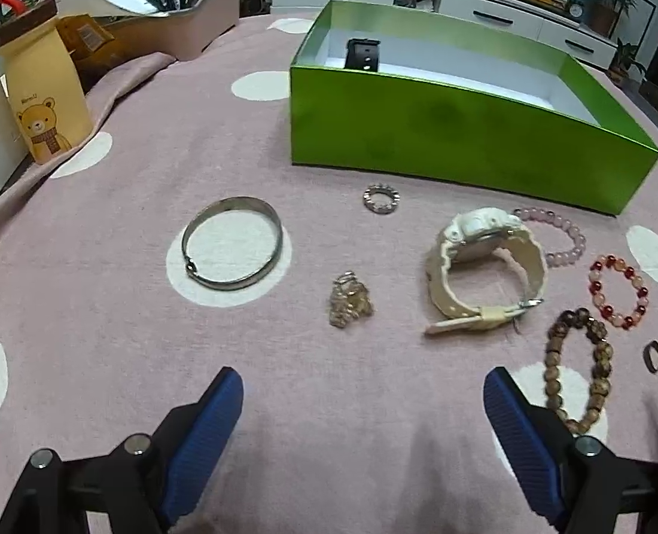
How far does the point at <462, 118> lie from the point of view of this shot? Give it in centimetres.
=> About 20.1 centimetres.
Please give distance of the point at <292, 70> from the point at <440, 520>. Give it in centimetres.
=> Just about 23.9 centimetres.
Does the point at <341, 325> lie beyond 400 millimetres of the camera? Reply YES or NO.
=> NO.
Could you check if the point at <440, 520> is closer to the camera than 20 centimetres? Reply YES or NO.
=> YES.
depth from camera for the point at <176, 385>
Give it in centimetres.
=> Around 15.3 centimetres.
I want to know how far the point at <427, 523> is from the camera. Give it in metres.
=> The camera is 0.121 metres from the point at <427, 523>.
